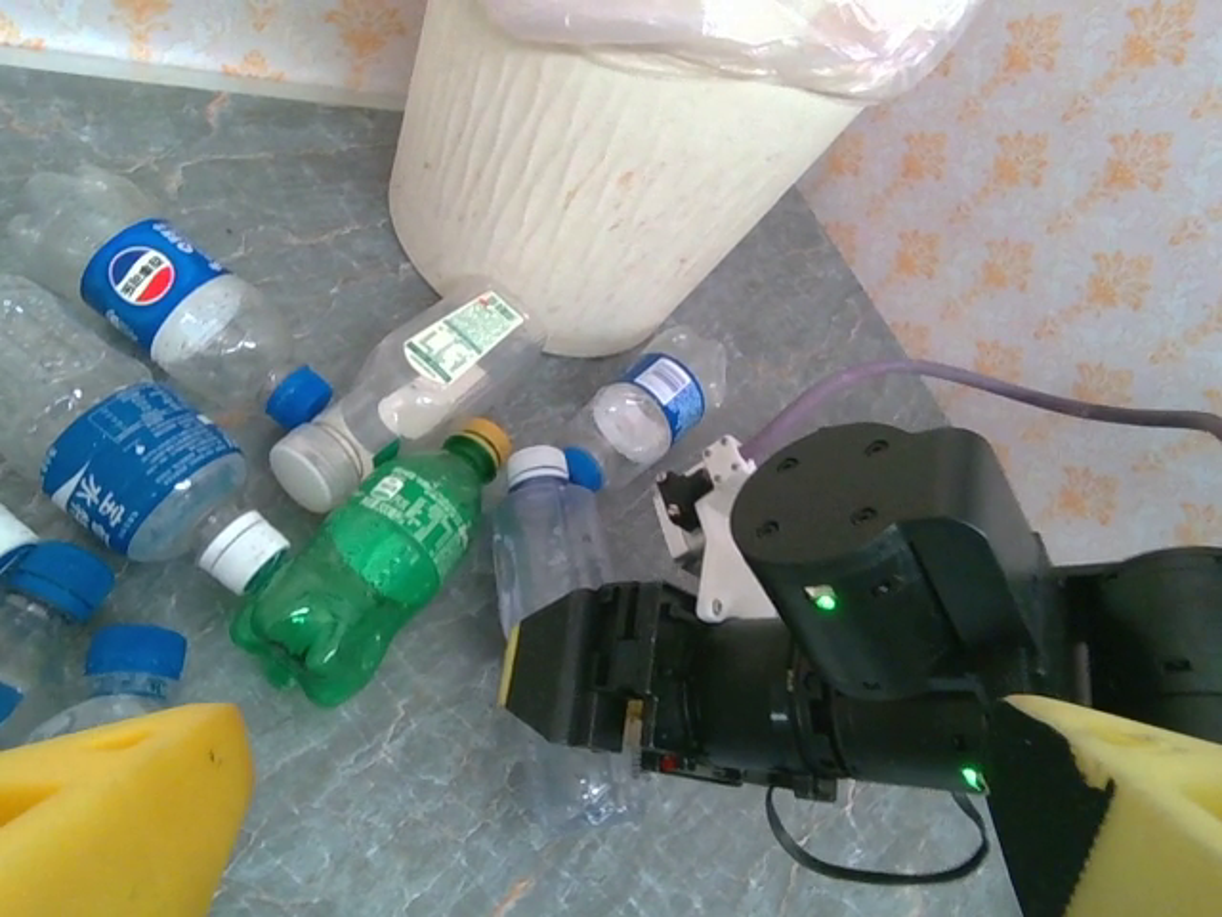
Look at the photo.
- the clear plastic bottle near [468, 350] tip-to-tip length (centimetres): 16.2
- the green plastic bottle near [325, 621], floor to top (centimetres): 6.1
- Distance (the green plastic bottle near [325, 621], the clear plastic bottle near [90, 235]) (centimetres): 21.0
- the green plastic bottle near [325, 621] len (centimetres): 16.2
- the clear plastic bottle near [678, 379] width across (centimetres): 4.9
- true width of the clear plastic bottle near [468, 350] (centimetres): 5.6
